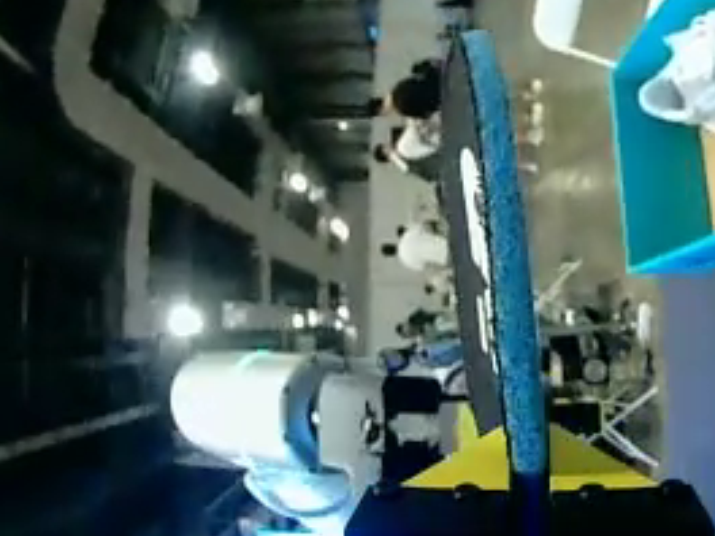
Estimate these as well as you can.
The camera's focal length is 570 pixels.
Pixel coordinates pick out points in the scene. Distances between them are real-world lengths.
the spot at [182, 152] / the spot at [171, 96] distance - 0.70 metres
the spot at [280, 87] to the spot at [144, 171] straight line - 2.53 metres
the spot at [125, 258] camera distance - 6.06 metres
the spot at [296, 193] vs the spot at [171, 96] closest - the spot at [171, 96]
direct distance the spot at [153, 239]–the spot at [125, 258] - 0.51 metres
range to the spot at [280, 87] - 7.84 metres
